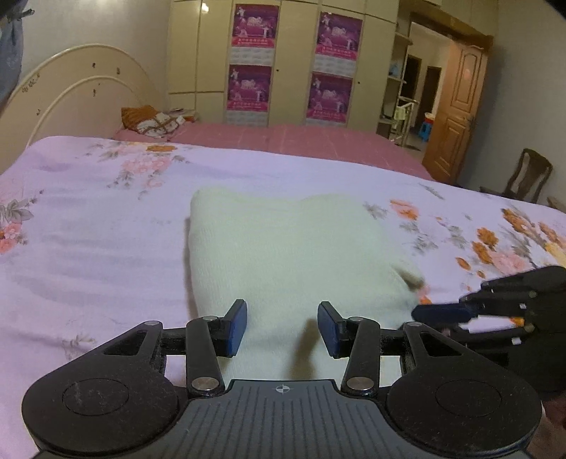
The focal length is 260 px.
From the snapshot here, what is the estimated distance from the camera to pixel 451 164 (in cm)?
260.8

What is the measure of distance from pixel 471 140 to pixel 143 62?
10.645 ft

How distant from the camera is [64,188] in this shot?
0.973 feet

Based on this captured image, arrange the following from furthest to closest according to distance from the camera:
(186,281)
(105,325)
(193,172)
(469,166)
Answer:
1. (469,166)
2. (193,172)
3. (186,281)
4. (105,325)

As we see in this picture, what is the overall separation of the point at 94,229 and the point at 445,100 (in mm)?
3800

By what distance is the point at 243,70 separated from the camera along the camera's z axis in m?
1.98

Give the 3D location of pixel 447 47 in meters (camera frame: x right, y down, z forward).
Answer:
(3.100, -3.768, 3.168)

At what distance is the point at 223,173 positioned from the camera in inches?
15.33

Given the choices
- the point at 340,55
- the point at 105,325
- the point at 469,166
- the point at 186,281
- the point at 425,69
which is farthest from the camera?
the point at 425,69

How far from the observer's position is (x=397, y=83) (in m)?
2.35

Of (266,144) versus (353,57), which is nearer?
(266,144)

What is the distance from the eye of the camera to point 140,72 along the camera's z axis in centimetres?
139.4

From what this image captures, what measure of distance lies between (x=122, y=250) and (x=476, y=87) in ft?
10.92

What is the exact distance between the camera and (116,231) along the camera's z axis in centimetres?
26.6

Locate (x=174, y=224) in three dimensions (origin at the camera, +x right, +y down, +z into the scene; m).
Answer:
(-0.127, -0.027, 0.292)

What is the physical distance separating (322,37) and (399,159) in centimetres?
139.4

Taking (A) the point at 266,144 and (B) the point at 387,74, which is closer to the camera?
(A) the point at 266,144

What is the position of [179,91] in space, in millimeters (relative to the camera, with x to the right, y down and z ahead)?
(-966, -1459, 2027)

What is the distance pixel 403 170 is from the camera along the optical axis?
1.39 meters

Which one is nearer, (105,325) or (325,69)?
(105,325)

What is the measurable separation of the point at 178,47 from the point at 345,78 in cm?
157.6

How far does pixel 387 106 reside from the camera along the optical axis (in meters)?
2.59

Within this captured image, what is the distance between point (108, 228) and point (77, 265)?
65mm
